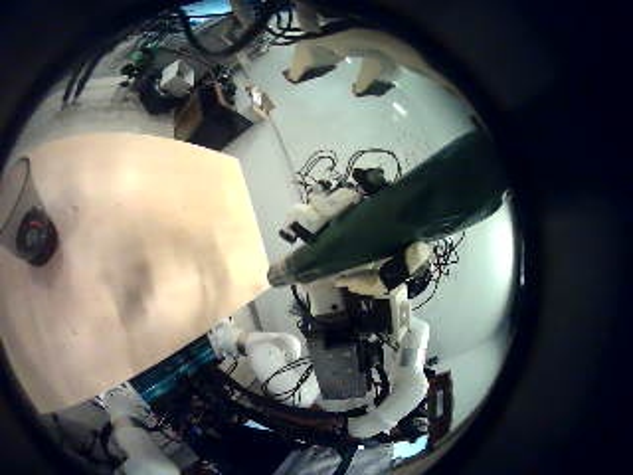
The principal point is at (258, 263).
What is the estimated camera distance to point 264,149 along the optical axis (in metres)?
1.115

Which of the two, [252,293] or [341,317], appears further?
[252,293]

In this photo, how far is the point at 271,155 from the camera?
3.587 feet

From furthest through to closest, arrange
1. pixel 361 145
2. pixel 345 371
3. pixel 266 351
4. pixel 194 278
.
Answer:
pixel 361 145, pixel 194 278, pixel 266 351, pixel 345 371

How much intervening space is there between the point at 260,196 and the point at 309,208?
1.289m

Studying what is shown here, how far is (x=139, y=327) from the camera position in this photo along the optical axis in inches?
12.08

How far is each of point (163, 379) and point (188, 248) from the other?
0.455 m

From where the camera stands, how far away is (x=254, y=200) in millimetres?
1306

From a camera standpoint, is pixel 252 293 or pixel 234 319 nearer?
pixel 252 293

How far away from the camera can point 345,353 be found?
0.277 ft

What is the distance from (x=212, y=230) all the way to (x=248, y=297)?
0.332m

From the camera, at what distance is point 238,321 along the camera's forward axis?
1.518 meters

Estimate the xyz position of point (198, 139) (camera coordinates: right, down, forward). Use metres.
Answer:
(-0.566, -1.184, 1.084)

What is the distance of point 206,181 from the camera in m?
0.563

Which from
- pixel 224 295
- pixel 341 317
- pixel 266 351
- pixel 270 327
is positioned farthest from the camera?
pixel 270 327

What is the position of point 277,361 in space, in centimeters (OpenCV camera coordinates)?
(4.5, 22.1, 29.5)

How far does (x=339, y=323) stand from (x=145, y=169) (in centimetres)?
62.0

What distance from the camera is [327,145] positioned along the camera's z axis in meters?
0.813

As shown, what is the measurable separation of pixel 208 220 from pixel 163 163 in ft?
0.928

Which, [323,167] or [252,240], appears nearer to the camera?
[252,240]

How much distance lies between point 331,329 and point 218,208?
0.614 m

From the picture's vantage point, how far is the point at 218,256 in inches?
22.23

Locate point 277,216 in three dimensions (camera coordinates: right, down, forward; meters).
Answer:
(0.167, -0.395, 1.212)
